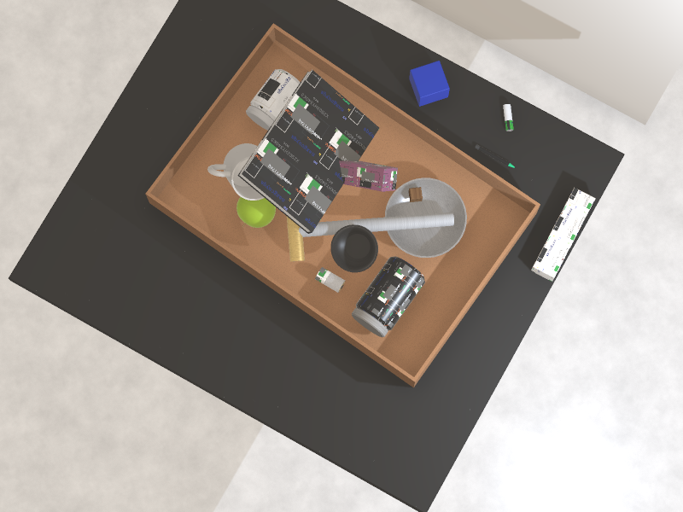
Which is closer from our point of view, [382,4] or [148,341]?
[148,341]

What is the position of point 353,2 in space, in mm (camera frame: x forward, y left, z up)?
(4204, -26, 572)

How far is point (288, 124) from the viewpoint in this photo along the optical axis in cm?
334.8

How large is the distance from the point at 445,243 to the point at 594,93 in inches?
33.67

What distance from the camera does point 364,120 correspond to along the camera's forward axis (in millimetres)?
3422

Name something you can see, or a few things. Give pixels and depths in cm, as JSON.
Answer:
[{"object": "hammer", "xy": [369, 224], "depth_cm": 339.2}, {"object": "box", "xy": [563, 234], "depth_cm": 341.8}]

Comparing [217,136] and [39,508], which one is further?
[39,508]

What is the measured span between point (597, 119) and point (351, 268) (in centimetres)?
99.8

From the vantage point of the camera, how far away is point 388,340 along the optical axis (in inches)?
134.42

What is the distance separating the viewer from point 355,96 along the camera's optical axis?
11.514ft

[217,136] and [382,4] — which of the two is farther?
[382,4]

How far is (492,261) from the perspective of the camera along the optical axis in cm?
344.4

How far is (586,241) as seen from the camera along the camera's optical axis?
4090 mm

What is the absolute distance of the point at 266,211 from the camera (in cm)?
340.0

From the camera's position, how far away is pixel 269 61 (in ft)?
11.562

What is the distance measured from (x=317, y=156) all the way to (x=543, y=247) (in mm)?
448

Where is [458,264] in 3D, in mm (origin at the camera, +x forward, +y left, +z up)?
(3443, -216, -17)

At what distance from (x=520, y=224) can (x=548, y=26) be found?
0.620 metres
